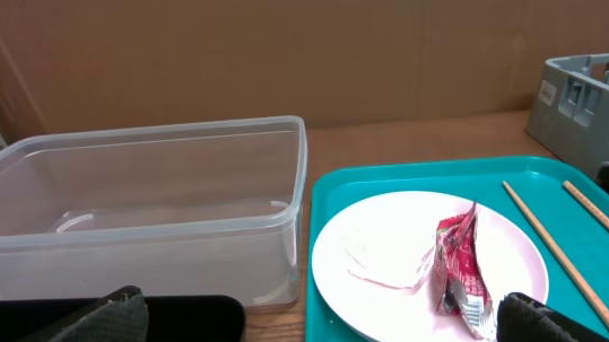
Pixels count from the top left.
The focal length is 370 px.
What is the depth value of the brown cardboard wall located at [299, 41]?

54.4 centimeters

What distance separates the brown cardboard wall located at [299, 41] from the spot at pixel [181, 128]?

24.0 centimeters

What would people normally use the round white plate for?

A plate is normally used for serving or holding food.

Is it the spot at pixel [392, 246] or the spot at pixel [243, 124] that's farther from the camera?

The spot at pixel [243, 124]

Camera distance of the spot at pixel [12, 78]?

59.8 centimeters

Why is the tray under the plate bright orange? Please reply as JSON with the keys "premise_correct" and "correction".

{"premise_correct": false, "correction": "The tray under the plate is teal, not orange."}

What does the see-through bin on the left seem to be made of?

It seems to be made of clear plastic.

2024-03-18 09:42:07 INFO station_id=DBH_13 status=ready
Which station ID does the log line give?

DBH_13

